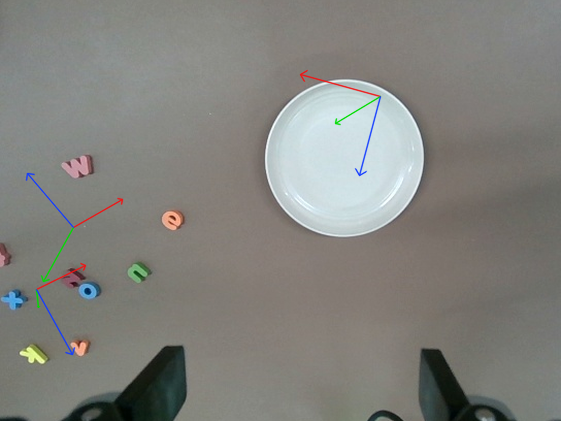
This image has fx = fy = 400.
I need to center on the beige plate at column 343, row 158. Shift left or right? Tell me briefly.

My answer: right.

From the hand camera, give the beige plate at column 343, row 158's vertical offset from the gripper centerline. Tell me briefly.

Should be 3.4 in up.

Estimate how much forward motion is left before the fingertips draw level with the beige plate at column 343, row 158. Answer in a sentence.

That'd be 14.4 in.

